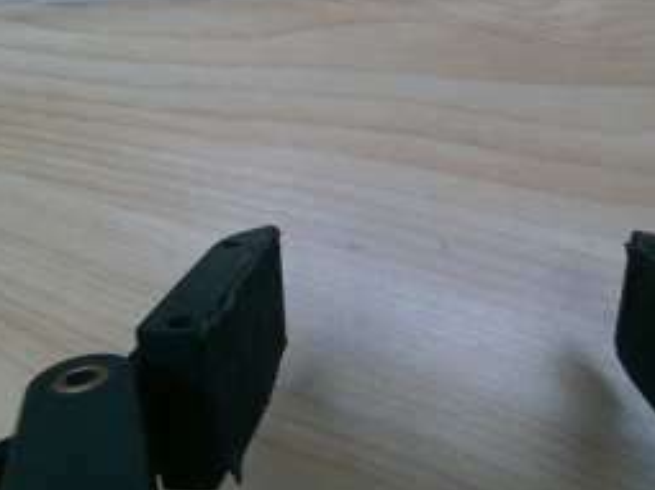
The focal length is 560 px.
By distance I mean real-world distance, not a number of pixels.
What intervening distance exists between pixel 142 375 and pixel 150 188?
0.082 m

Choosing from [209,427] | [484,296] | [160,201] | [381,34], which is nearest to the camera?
[209,427]

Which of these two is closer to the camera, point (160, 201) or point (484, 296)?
point (484, 296)

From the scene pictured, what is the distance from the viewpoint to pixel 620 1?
0.159m

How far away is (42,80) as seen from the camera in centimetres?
16.8

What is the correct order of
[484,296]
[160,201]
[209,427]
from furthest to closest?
[160,201] → [484,296] → [209,427]

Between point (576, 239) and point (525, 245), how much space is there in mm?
12

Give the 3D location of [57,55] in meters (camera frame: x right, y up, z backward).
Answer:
(-0.077, 0.055, -0.173)

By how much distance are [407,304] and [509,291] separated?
0.073 ft

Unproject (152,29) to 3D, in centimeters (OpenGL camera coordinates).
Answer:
(-5.1, 6.4, -17.4)

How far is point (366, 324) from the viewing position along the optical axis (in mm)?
117

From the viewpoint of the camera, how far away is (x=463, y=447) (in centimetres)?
10.2

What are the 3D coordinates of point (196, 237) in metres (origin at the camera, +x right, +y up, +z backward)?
(-0.029, 0.002, -0.134)

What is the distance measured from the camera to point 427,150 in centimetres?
13.8

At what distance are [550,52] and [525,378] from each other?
0.096m

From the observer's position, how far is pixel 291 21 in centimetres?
16.9

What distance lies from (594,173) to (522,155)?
18 mm

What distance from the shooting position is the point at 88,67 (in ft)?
0.553

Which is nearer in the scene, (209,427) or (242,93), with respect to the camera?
(209,427)

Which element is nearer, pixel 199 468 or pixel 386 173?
pixel 199 468

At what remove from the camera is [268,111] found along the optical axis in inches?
5.97

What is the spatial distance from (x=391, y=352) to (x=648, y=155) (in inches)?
3.20

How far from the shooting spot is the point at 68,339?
0.125 metres
